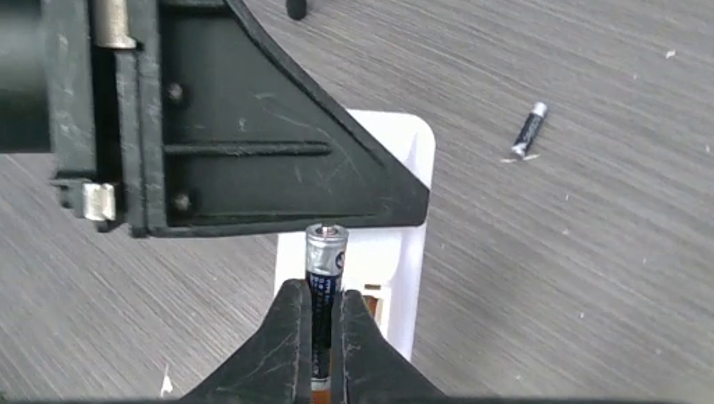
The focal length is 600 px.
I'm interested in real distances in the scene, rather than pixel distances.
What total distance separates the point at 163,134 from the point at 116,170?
16 mm

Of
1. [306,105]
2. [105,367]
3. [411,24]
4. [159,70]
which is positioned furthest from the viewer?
[411,24]

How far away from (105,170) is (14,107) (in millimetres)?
33

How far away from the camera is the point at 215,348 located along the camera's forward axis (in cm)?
41.9

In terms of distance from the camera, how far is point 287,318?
0.385 ft

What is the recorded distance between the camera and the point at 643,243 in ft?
1.205

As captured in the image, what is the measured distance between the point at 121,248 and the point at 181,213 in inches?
13.77

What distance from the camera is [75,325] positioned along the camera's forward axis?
1.523 feet

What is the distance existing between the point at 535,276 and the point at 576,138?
0.332 feet

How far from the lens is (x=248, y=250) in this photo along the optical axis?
44.7 centimetres

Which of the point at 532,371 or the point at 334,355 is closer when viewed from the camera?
the point at 334,355

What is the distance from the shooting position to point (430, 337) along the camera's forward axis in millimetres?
379

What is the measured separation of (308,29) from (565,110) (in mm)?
230

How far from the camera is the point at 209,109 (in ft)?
0.552

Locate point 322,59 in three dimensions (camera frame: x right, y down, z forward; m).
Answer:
(-0.030, -0.118, 0.508)

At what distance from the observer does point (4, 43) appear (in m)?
0.154

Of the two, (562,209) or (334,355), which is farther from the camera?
(562,209)

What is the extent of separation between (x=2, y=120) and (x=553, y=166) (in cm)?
33.3

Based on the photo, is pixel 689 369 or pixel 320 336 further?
pixel 689 369

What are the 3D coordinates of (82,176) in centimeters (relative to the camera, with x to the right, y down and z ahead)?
(-7.0, -0.6, 15.1)

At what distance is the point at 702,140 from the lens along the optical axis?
385 millimetres

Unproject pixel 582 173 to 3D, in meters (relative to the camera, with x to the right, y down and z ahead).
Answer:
(0.147, -0.018, 0.398)

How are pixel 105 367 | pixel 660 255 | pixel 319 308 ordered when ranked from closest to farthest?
pixel 319 308, pixel 660 255, pixel 105 367
